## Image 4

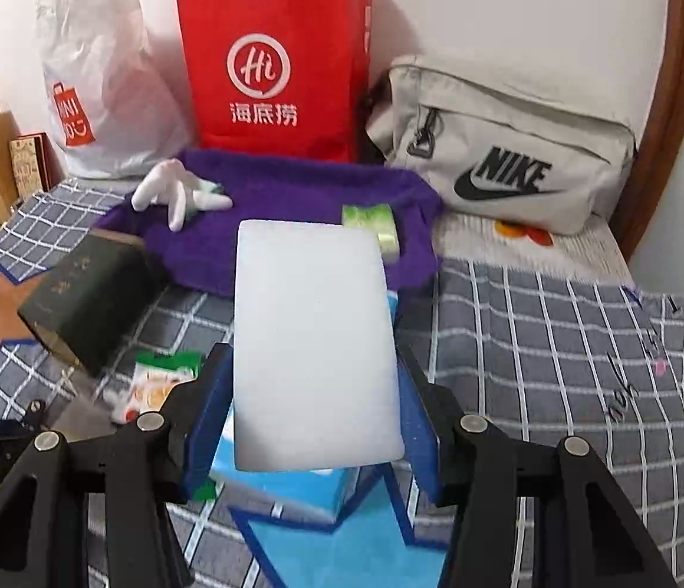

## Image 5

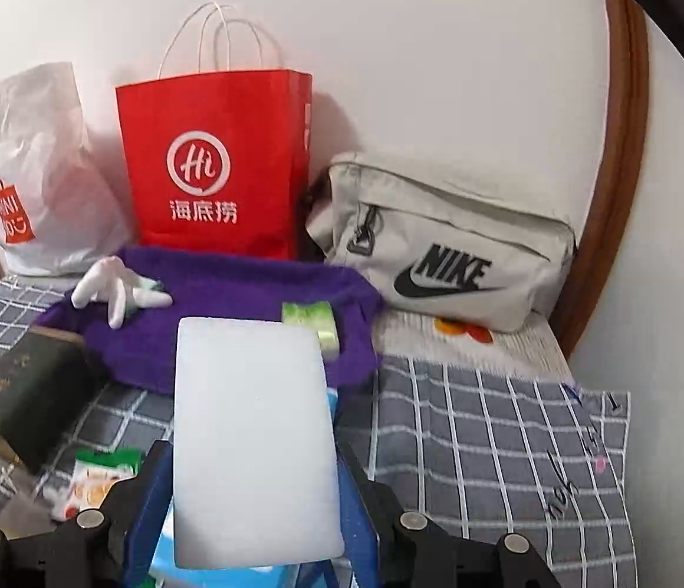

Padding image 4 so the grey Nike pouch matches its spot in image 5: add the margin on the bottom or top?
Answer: top
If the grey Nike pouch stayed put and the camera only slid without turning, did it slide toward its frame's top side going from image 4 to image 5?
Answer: yes
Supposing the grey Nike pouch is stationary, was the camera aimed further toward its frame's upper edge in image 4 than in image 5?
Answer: no
